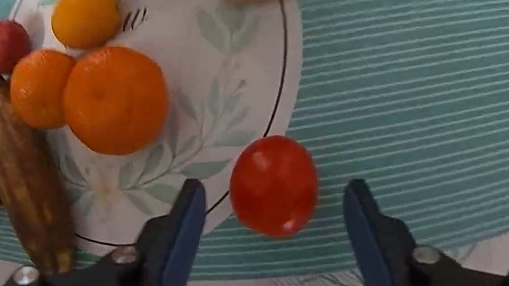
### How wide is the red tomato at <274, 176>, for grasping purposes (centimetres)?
3.2 centimetres.

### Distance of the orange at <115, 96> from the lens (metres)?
0.124 metres.

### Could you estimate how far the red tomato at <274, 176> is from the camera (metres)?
0.118 metres.

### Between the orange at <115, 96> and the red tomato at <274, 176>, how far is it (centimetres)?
6.7 centimetres.

